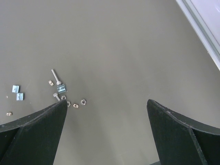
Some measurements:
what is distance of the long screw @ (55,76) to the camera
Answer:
It's 13.9 inches away.
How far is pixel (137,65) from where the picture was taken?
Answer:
The depth is 12.8 inches.
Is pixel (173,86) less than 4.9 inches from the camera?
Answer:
no
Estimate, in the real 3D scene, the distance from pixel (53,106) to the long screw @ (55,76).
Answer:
It's about 10.2 inches.
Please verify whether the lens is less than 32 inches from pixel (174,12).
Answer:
yes
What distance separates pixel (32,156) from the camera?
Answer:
It's roughly 3.2 inches from the lens.
